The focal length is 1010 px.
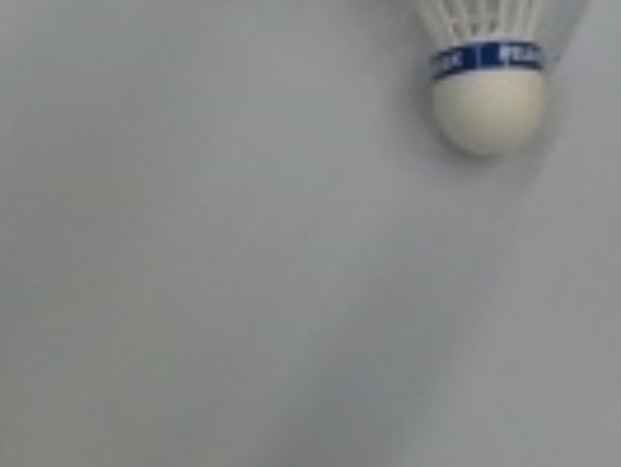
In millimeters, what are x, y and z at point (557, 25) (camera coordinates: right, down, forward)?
(63, -53, 257)

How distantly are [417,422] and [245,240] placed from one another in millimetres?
59

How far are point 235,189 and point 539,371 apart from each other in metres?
0.083

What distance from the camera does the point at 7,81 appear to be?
10.21 inches

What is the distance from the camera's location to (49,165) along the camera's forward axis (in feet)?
0.821

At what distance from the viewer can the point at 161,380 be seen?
22.9 cm

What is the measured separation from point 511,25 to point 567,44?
0.034 meters

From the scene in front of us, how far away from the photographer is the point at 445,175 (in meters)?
0.244

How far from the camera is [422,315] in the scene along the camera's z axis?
0.231m

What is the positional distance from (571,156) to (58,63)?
0.427 feet

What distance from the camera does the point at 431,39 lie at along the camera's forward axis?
0.237 metres

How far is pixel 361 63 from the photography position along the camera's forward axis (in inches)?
10.04

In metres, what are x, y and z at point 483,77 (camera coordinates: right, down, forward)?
(0.039, -0.035, 0.225)

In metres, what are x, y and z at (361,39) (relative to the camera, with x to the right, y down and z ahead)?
(0.013, -0.049, 0.258)

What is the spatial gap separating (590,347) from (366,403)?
0.053 meters

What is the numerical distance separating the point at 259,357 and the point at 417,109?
0.238 feet

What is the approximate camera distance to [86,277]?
239 millimetres

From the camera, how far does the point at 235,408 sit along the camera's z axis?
0.226 meters
